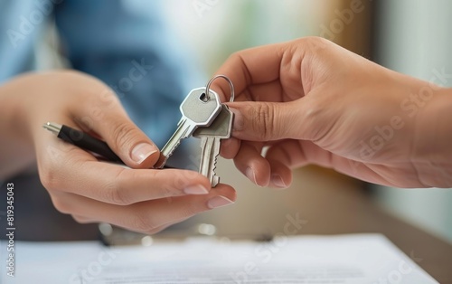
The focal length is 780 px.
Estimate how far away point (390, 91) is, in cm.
51.5
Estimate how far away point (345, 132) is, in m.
0.521
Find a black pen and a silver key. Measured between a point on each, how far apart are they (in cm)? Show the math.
Black pen: pixel (84, 141), depth ≈ 56.4 cm
Silver key: pixel (213, 143), depth ≈ 52.1 cm
Difference in the image plane ≈ 9.4 cm
Depth difference = 56.4 − 52.1 = 4.3 cm
Distance = √(difference in the image plane² + depth difference²) = √(9.4² + 4.3²) = 10.3 cm
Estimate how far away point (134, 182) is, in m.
0.510
